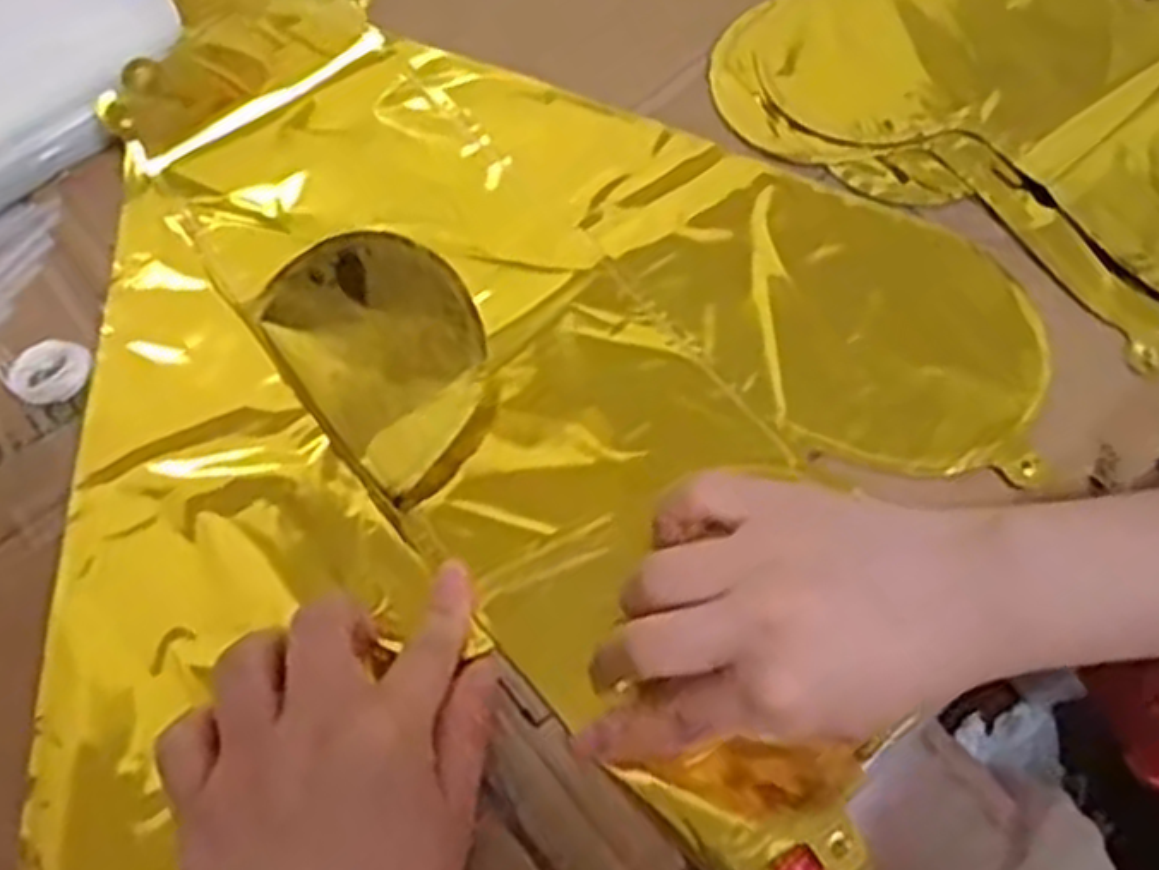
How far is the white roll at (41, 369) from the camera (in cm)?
42.9
